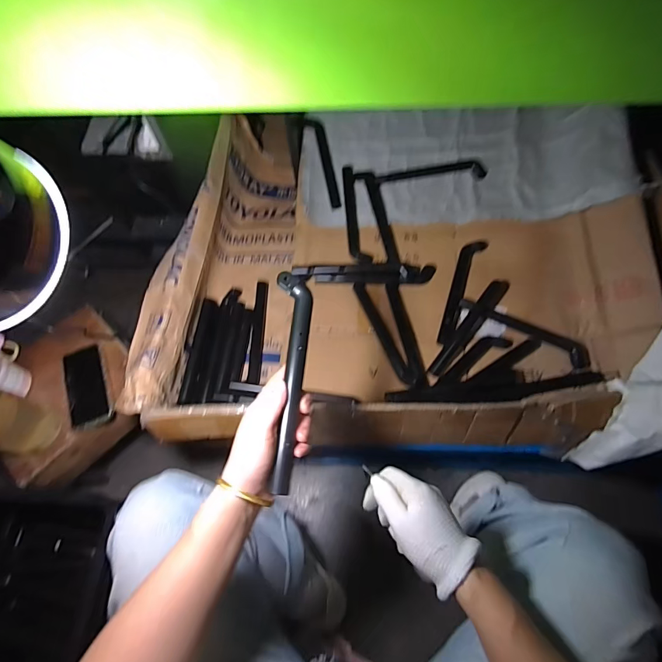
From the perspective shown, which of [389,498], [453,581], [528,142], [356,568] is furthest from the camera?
[528,142]

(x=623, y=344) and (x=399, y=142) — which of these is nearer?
(x=623, y=344)

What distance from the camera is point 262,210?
94.3 centimetres

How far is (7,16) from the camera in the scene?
18.57 inches

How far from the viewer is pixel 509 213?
81.6 centimetres

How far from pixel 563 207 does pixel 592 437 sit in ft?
1.47

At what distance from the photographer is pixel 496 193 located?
2.750 ft

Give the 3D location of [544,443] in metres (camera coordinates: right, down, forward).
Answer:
(0.355, 0.187, 0.649)

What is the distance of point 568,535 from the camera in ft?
1.33

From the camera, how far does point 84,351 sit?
76.8 cm

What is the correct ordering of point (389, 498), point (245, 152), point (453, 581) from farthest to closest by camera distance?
point (245, 152) → point (389, 498) → point (453, 581)

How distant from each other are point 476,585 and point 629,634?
6.09 inches

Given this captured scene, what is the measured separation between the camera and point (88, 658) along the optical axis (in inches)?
12.76

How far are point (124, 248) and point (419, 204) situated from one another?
726mm

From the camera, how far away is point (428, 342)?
754 millimetres

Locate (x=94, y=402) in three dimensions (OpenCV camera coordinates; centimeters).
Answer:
(-49.6, 15.0, 81.8)

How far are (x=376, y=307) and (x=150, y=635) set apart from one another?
60.5 cm

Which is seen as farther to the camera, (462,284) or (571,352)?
(462,284)

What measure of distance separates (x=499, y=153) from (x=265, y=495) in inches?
33.09

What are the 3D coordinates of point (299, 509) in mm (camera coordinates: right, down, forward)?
(-70, 393, 857)

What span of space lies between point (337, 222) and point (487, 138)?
383mm

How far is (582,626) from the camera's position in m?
0.37

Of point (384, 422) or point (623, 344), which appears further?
point (623, 344)
